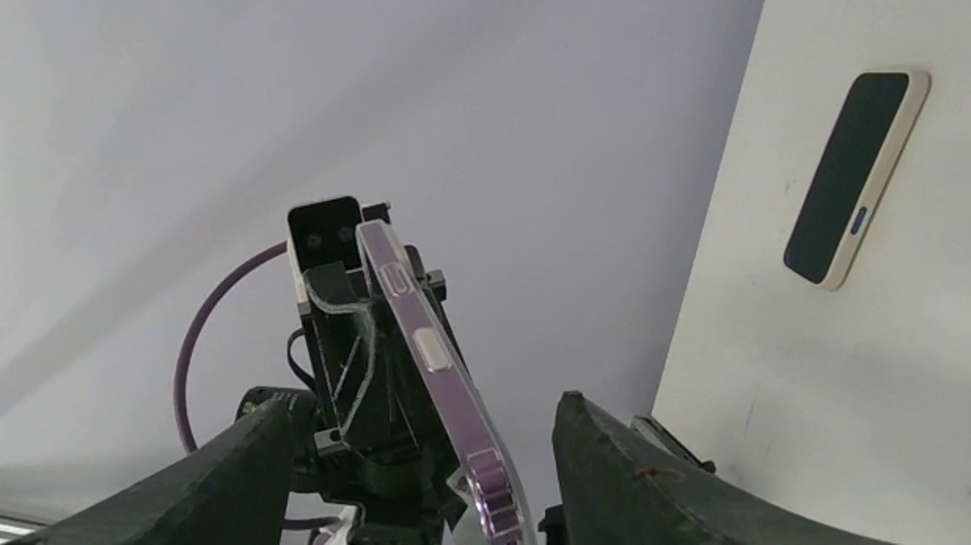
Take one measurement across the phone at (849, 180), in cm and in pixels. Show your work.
Actual size ≈ 15.0 cm
Opposite edges: (806, 279), (898, 69)
Size in pixels = √((898 - 806)² + (279 - 69)²) = 229 px
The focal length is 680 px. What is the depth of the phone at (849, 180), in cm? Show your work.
Depth = focal length × actual size / size in pixels = 680 × 15.0 / 229 = 44.5 cm
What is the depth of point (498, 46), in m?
0.763
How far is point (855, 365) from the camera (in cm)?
43.9
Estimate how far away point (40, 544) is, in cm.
7.0
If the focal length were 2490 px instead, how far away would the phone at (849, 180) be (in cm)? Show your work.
Depth = focal length × actual size / size in pixels = 2490 × 15.0 / 229 = 163.1 cm
